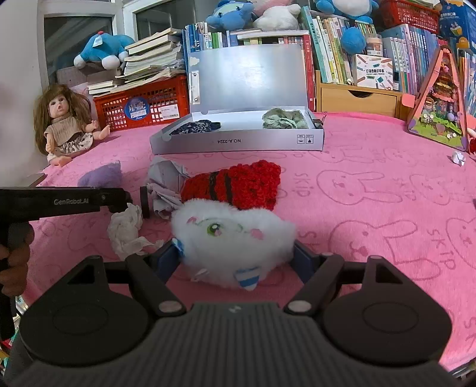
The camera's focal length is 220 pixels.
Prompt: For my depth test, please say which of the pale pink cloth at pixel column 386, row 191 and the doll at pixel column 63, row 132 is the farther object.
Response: the doll

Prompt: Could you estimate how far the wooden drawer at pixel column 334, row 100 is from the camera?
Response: 52.6 centimeters

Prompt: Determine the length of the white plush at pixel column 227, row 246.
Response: 7.0 centimeters

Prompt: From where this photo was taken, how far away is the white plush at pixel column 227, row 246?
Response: 11.7 centimeters

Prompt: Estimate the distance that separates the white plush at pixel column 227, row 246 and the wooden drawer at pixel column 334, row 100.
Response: 56.4 centimeters

